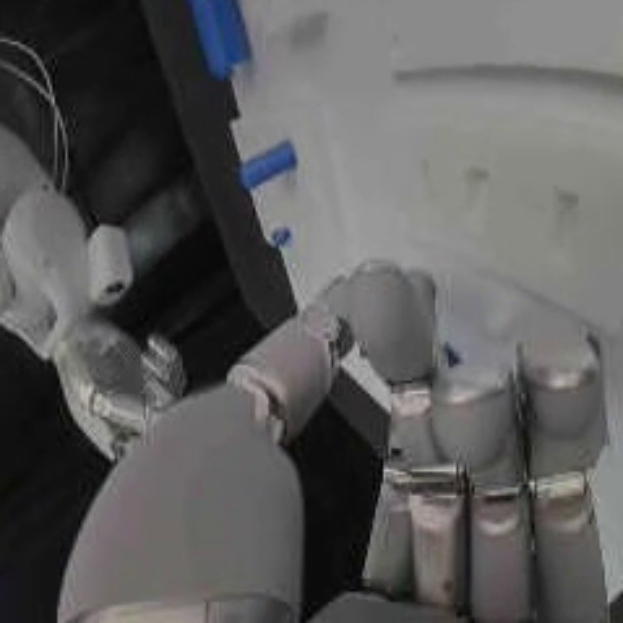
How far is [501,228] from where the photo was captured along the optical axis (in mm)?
123

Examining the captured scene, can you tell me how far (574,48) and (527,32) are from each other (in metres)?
0.016

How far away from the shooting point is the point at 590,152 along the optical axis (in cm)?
8.2

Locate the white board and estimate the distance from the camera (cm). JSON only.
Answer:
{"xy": [585, 110], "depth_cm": 8.4}

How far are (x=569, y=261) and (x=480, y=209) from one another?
39 mm

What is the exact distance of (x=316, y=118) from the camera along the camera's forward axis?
8.25 inches

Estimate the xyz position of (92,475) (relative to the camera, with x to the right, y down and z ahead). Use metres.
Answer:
(-0.816, 0.436, 1.099)

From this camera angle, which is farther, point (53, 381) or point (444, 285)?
point (53, 381)

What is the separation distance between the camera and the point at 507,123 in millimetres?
107

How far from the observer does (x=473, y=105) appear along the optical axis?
0.120 meters

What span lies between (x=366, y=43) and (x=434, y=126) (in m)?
0.050

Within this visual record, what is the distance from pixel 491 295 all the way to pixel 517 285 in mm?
17

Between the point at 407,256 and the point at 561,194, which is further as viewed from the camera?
the point at 407,256

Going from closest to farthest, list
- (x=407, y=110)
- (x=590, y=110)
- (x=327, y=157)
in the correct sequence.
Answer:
1. (x=590, y=110)
2. (x=407, y=110)
3. (x=327, y=157)

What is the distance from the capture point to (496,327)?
0.473 ft

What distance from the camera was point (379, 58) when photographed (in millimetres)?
150

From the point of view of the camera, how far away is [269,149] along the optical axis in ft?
0.768

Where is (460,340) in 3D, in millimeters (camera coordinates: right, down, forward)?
(82, 11, 186)
